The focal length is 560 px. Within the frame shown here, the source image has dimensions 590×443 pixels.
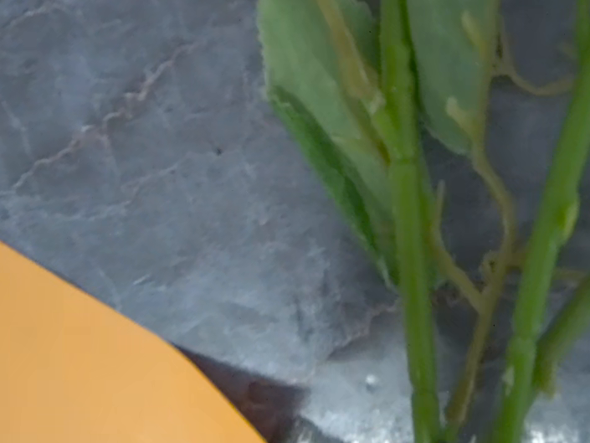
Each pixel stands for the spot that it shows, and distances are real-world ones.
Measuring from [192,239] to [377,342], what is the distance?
40 millimetres

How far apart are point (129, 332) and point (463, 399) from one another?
68 millimetres

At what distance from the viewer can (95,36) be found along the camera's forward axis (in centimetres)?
10.6

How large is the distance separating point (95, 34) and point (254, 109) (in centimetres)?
3.2

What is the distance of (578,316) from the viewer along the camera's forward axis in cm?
9.8

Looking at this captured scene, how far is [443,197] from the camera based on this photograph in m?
0.10

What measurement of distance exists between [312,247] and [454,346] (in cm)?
3.2

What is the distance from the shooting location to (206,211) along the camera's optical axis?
0.11m

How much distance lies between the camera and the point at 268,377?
118mm

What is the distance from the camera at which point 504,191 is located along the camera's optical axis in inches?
3.73

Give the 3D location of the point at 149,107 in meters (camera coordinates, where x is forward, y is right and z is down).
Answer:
(0.107, -0.026, -0.020)

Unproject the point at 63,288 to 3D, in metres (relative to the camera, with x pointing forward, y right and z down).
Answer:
(0.124, -0.046, 0.012)

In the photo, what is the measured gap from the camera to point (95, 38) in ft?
0.35

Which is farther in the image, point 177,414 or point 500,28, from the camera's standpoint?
point 177,414

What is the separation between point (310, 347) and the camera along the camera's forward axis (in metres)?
0.11

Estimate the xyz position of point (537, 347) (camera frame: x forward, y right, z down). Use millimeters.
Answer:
(101, 45, 21)

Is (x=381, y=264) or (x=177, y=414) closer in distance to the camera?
(x=381, y=264)

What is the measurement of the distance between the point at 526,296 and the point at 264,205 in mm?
49

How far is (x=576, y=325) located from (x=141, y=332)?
0.279 ft

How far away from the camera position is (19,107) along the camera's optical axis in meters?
0.11
